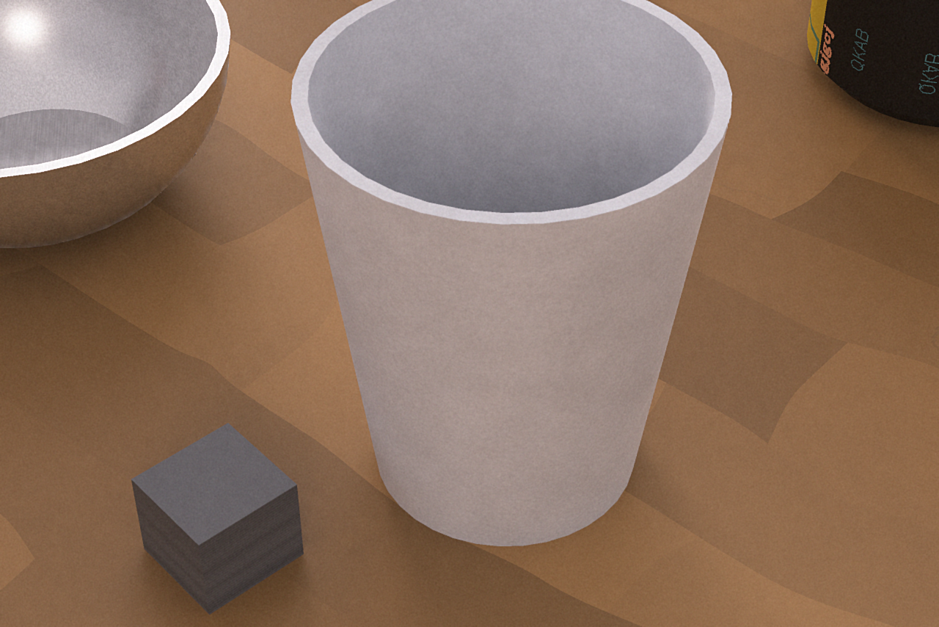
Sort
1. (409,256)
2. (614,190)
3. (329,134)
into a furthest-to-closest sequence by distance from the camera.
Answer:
(614,190)
(329,134)
(409,256)

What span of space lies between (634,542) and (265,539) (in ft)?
0.247

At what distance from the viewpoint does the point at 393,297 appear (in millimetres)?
314

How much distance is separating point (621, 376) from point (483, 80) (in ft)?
0.230

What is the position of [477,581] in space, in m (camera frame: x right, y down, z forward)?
(0.002, 0.054, 0.354)

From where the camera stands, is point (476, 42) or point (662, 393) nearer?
point (476, 42)

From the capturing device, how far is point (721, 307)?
1.366 ft

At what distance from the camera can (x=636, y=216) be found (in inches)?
11.71

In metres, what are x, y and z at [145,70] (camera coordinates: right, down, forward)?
(-0.085, -0.064, 0.465)

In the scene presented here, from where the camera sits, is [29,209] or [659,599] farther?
[29,209]

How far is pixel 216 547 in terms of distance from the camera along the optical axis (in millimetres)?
339

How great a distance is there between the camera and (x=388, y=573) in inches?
14.01

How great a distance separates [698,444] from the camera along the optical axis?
0.383 m

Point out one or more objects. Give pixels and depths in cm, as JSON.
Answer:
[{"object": "cup", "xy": [509, 305], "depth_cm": 30.5}]

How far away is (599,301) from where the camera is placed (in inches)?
12.19

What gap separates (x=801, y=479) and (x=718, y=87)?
9.7 cm

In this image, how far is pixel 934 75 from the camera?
45.4 centimetres
